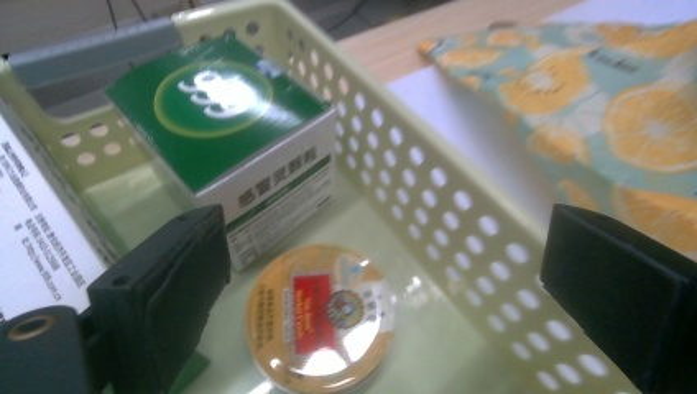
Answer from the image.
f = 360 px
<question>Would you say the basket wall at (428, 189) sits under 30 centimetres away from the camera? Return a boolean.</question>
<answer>true</answer>
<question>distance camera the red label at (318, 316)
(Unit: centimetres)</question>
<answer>around 16.5 centimetres</answer>
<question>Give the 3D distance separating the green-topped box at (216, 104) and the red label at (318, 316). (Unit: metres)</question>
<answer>around 0.110 metres</answer>
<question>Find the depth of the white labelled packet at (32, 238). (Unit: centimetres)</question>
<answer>around 11.1 centimetres</answer>
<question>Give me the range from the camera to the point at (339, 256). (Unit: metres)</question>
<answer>around 0.182 metres</answer>
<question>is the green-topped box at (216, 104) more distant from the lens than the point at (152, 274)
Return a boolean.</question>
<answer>true</answer>
